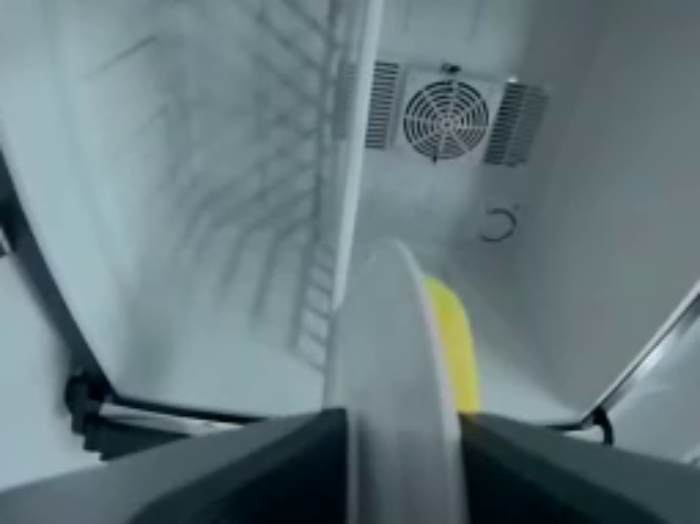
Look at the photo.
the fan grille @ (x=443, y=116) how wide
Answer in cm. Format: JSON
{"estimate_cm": 7.4}
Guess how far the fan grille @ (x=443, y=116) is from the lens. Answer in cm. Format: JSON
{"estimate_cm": 35.5}
